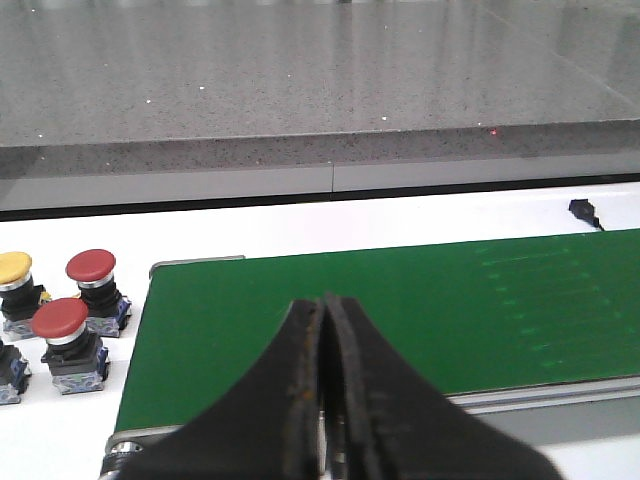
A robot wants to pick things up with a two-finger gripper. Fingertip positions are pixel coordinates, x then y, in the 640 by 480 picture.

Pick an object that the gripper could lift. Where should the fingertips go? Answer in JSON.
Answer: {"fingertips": [[28, 361], [109, 324]]}

